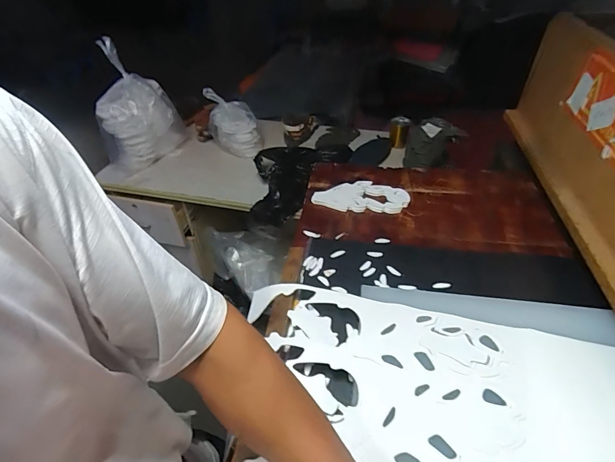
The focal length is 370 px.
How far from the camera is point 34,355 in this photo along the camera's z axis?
211mm

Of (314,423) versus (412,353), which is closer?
(314,423)

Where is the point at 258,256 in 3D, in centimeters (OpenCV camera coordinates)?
(-19.3, 10.2, 144.8)

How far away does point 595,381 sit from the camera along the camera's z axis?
0.515 meters

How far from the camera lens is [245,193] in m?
1.314

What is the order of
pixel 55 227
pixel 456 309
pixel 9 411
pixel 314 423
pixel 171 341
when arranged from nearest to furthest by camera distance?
pixel 9 411 < pixel 55 227 < pixel 171 341 < pixel 314 423 < pixel 456 309

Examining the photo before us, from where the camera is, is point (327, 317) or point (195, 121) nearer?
point (327, 317)

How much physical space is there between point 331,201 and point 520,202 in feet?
1.456

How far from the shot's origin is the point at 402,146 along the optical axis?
136.6 cm

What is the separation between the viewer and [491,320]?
602 millimetres

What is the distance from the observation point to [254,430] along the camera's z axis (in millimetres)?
336

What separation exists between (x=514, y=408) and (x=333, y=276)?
0.358 m

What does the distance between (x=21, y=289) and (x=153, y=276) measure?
92mm

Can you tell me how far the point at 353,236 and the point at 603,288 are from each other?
0.443m

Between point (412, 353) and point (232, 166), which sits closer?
point (412, 353)

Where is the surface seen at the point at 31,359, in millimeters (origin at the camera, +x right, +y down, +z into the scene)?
(-158, 73, 209)

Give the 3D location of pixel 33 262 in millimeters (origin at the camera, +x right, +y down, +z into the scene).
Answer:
(-166, 19, 222)

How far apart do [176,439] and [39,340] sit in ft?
0.906

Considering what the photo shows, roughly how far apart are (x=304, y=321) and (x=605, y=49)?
2.408 ft

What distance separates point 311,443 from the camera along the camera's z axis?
1.108 feet

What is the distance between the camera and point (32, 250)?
0.221 m

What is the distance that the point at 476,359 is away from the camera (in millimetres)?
551

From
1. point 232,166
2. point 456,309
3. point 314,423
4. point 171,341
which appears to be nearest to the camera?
point 171,341
